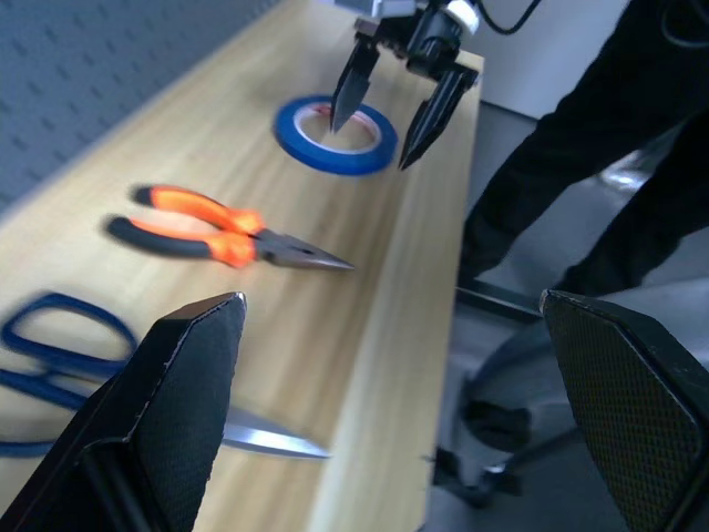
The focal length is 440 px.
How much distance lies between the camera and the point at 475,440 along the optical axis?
574mm

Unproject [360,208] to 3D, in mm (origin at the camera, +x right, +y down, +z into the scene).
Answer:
(5, -46, 342)

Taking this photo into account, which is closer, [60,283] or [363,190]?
[60,283]

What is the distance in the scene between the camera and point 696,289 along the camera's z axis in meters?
0.350

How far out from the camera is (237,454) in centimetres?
20.9

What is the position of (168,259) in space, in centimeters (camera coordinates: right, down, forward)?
(-11.6, -0.5, 27.2)

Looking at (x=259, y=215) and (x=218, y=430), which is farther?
(x=259, y=215)

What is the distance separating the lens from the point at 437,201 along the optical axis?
0.370 m

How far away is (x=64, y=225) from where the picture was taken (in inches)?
10.72

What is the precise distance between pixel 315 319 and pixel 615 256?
85.8 centimetres

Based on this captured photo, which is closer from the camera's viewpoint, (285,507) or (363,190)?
(285,507)

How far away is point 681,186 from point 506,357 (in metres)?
0.597

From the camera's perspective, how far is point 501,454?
598mm

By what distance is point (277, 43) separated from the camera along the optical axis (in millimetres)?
494

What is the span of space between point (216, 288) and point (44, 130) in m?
0.152

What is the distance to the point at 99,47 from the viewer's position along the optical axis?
0.293 metres

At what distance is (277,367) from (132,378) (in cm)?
18.2

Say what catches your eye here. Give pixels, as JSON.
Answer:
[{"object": "blue tape ring", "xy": [336, 134]}]
